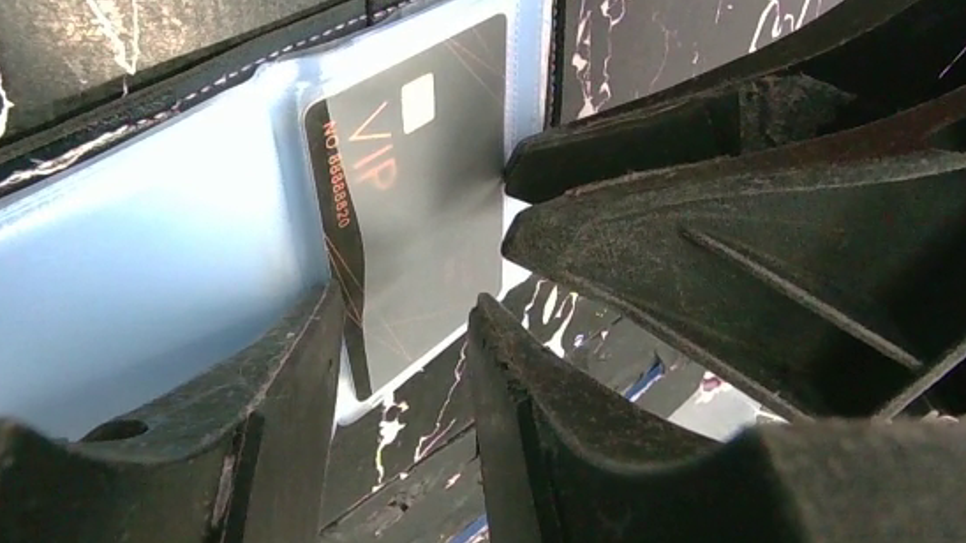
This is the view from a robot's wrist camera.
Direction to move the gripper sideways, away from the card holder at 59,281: right.
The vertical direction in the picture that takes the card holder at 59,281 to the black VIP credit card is up.
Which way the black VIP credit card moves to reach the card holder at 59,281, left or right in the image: left.
